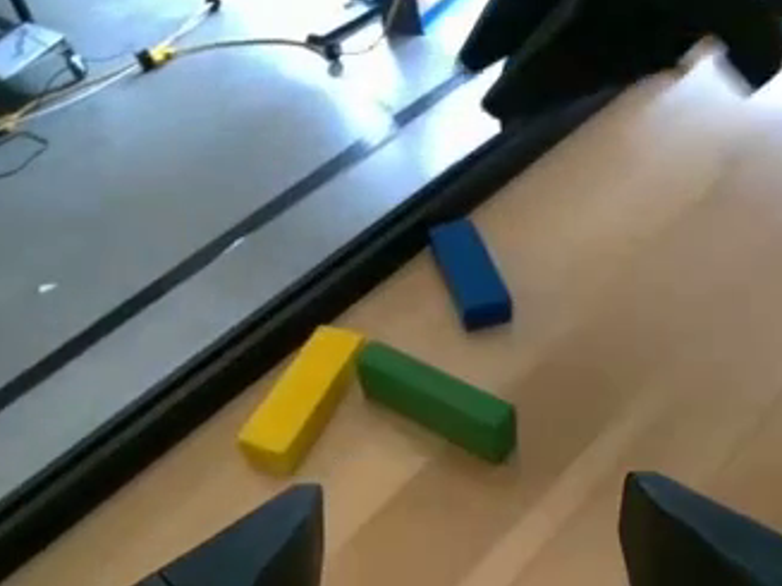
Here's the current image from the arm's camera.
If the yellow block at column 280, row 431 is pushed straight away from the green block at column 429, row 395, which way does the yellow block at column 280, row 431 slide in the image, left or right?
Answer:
Left
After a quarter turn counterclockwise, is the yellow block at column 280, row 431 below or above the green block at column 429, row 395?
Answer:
Below
